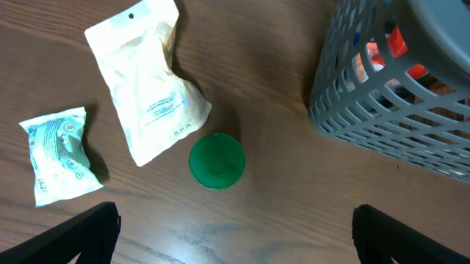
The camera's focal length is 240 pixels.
Prompt: How far past the fingertips, in the pointing direction, is the small pale blue packet at pixel [56, 152] (centimeters)?
Response: 18.0 cm

Prompt: Check whether the white pouch at pixel [147, 87] sits less than 10 cm away from the jaw tips.
Response: no

Prompt: Distance from the jaw tips to the green-lidded jar at pixel [217, 159] along the approach axis (centimeters)?
Response: 16.2 cm

Prompt: What's the sideways correction so the jaws line up with the small pale blue packet at pixel [56, 152] (centimeters)?
Response: left 22.2 cm

Prompt: How far do the fingertips need to slide left or right to match up with the green-lidded jar at pixel [217, 159] (centimeters)?
Response: left 2.2 cm

